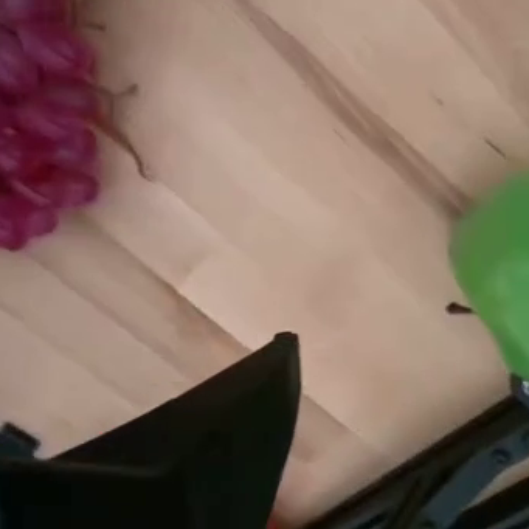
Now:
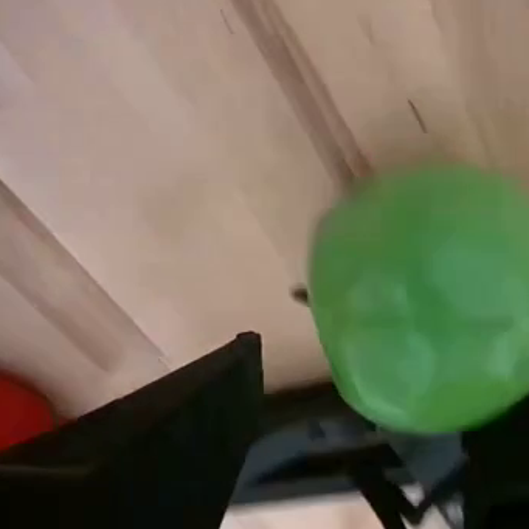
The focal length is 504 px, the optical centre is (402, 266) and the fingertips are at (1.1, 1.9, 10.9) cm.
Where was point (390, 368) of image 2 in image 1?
out of view
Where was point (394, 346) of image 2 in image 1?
out of view
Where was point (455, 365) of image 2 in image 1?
out of view
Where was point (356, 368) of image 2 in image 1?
[520, 335]
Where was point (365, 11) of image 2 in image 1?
[432, 88]
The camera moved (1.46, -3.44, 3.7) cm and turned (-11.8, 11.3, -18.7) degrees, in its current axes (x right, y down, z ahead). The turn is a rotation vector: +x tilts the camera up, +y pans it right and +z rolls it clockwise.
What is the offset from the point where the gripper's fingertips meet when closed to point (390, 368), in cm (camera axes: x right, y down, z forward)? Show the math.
Same point in image 1: out of view, so can't triangulate
Depth ~ 13.3 cm
Right of the camera = (x - centre x) * depth / focal length = (390 - 402) * 13.3 / 504 = -0.3 cm
Down from the camera = (y - centre y) * depth / focal length = (368 - 266) * 13.3 / 504 = 2.7 cm
From the fingertips = (right, down, depth) - fingertips = (-0.3, 2.7, 13.3) - (1.1, 1.9, 10.9) = (-1.4, 0.8, 2.4) cm
If I closed now, would that point be between the fingertips? no
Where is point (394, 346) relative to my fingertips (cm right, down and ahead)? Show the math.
Same point in image 1: out of view, so can't triangulate
Depth ~ 13.2 cm
Right of the camera = (x - centre x) * depth / focal length = (394 - 402) * 13.2 / 504 = -0.2 cm
Down from the camera = (y - centre y) * depth / focal length = (346 - 266) * 13.2 / 504 = 2.1 cm
From the fingertips = (right, down, depth) - fingertips = (-0.2, 2.1, 13.2) - (1.1, 1.9, 10.9) = (-1.3, 0.2, 2.3) cm
If I closed now, would that point be between the fingertips? no
